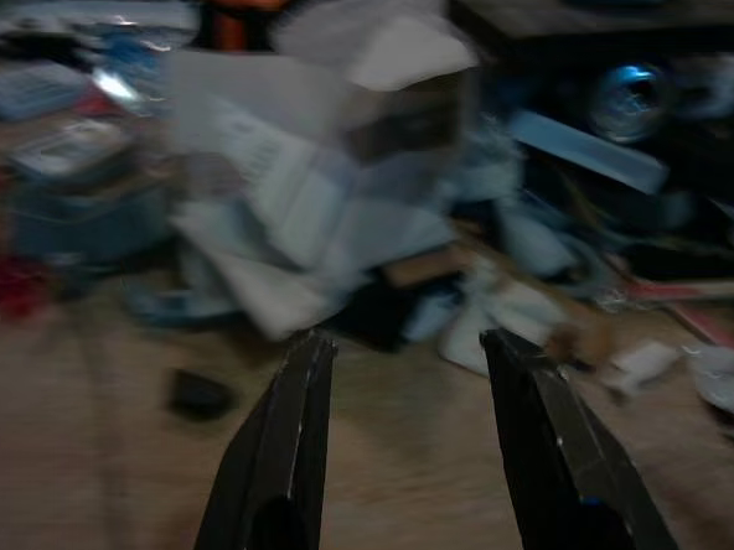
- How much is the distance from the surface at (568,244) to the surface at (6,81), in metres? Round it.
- ~0.49 m
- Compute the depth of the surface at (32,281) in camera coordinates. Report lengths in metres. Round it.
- ~0.29 m
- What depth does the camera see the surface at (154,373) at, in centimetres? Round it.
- ~26 cm
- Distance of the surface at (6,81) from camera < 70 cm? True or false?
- True
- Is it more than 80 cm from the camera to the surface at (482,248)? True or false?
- False
